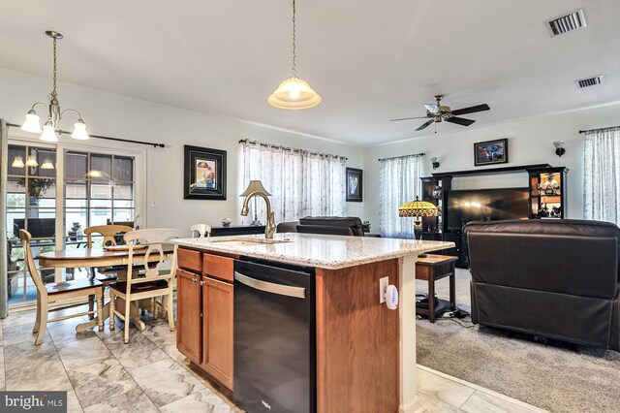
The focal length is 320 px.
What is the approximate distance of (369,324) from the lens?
155cm

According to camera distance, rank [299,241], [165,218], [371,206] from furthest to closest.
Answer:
1. [371,206]
2. [165,218]
3. [299,241]

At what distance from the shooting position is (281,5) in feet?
8.19

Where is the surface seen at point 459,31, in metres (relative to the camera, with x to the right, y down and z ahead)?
(1.34, -1.56, 2.88)

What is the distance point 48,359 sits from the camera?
8.10 feet

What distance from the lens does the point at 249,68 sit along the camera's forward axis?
3.61 m

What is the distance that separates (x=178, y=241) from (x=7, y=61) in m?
3.12

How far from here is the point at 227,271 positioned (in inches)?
74.4

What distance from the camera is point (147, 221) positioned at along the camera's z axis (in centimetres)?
464

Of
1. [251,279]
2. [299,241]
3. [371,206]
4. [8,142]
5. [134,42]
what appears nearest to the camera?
[251,279]

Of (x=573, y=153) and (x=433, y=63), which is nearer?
(x=433, y=63)

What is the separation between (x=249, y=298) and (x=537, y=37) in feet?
11.2

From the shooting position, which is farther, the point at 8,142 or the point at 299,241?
the point at 8,142

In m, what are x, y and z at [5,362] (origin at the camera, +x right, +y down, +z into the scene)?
(-2.28, 1.16, 2.41)

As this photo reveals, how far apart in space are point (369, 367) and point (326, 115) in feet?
15.1

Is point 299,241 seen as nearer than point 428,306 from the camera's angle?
Yes

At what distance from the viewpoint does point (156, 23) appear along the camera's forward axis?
2752 millimetres

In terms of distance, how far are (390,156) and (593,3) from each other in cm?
531

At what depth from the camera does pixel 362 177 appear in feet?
27.1

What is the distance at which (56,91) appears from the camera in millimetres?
3945

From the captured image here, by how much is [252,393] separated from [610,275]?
263 centimetres

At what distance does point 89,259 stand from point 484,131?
6.65 m

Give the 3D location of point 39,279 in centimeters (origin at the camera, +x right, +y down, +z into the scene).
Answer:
(-230, 62, 274)
